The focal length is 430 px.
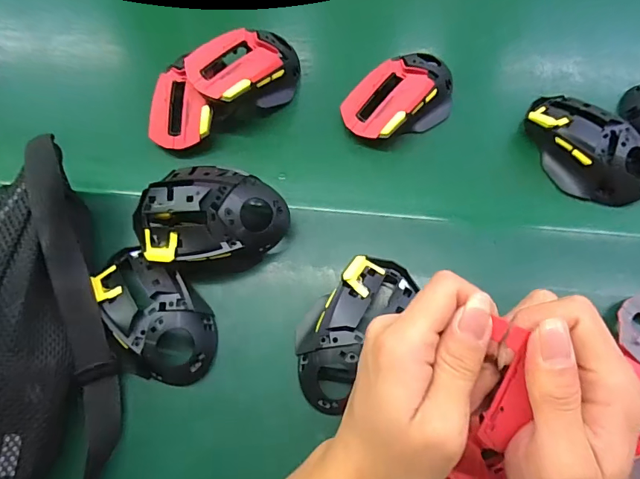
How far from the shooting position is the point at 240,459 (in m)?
0.310

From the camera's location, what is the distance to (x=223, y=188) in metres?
0.322

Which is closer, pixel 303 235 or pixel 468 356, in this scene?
pixel 468 356

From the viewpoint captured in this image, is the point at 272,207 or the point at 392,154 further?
the point at 392,154

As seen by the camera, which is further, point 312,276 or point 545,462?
point 312,276

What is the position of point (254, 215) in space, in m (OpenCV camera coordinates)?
(-0.050, -0.018, 0.321)

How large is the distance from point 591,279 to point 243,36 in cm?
36.0

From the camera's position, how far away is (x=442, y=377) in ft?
0.641

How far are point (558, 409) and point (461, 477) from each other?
11.4 centimetres

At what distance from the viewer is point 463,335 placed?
0.199m

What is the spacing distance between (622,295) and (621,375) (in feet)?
0.574

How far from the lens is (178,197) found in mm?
322

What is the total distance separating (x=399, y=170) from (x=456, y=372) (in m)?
0.239

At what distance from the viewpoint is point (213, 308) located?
1.121ft

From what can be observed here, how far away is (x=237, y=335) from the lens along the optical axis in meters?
0.341

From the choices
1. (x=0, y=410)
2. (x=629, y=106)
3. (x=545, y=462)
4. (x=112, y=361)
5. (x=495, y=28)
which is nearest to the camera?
(x=545, y=462)

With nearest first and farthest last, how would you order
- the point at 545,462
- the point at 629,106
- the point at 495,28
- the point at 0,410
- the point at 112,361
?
the point at 545,462 < the point at 0,410 < the point at 112,361 < the point at 629,106 < the point at 495,28

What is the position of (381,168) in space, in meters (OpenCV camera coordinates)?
(0.057, -0.067, 0.399)

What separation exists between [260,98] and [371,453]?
1.036 feet

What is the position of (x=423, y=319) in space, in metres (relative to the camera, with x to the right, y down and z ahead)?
(0.048, 0.037, 0.199)

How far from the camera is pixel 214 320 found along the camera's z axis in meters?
0.340

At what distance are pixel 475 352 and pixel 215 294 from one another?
0.701ft

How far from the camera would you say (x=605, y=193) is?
1.174 ft
